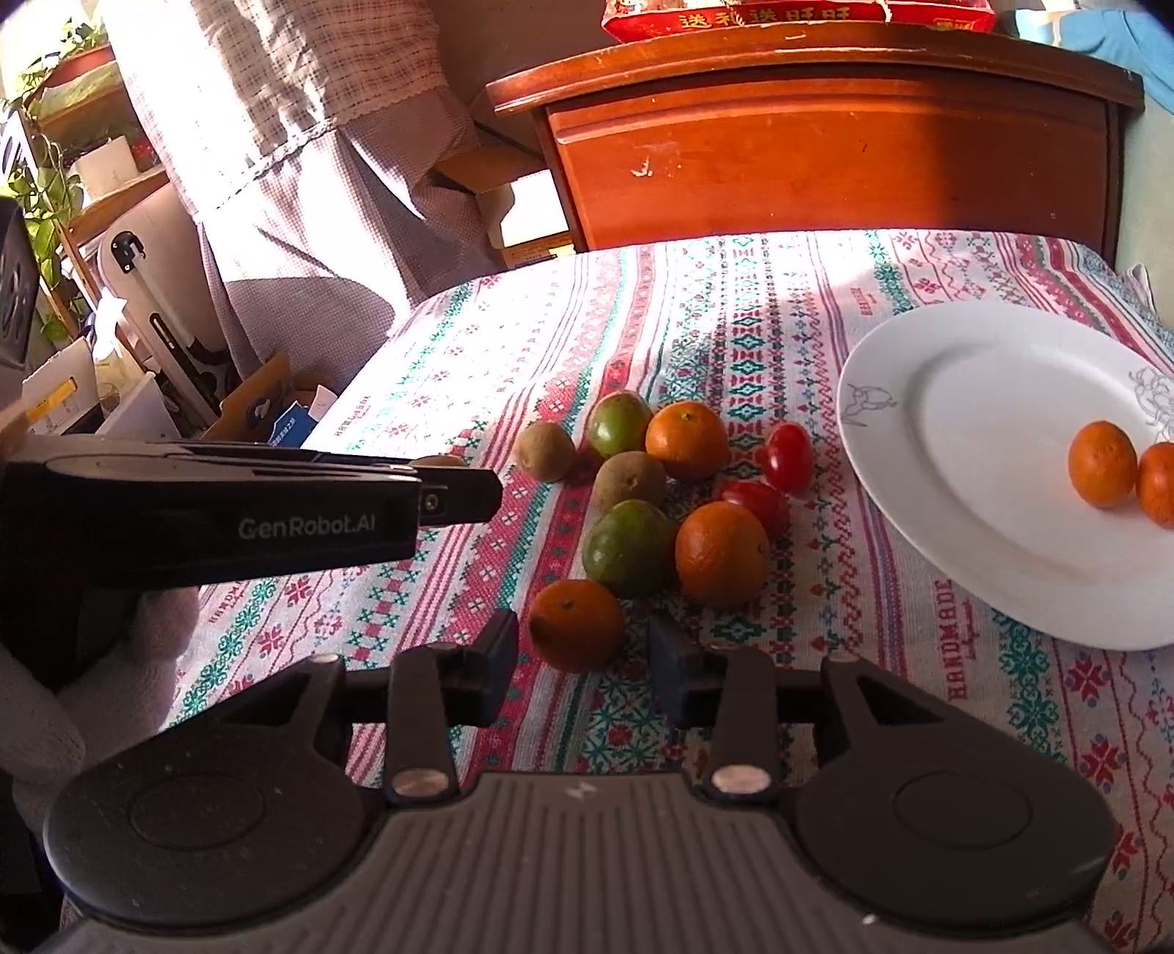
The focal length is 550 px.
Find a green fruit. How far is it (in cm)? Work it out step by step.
Position in the image: (629, 544)
Edges: (594, 524), (672, 574)
Size in the image = √((672 − 594)² + (574 − 524)²) = 93 px
Real size ≈ 3.0 cm
Distance = focal length × real size ÷ size in the image = 550 × 3.0 ÷ 93 = 17.7 cm
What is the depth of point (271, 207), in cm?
46.5
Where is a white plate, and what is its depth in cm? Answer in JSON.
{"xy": [963, 405], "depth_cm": 19.2}
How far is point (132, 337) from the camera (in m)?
0.554
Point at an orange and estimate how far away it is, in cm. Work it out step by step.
Position in the image: (723, 548)
Edges: (722, 501), (722, 607)
Size in the image = 607 − 501 = 106 px
Real size ≈ 3.3 cm
Distance = focal length × real size ÷ size in the image = 550 × 3.3 ÷ 106 = 17.1 cm
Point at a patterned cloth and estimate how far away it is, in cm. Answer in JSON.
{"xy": [748, 326], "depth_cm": 27.2}
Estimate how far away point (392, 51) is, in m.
0.443
